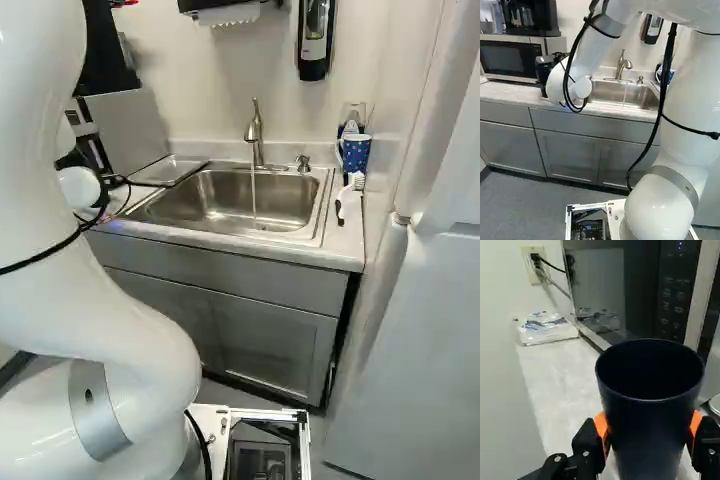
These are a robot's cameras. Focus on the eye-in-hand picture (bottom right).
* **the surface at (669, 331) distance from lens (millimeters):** 226
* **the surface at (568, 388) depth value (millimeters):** 401
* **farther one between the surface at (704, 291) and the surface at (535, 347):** surface at (535, 347)
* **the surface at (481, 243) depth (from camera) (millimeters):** 621
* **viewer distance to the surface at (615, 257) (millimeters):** 308
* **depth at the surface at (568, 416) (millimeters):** 322
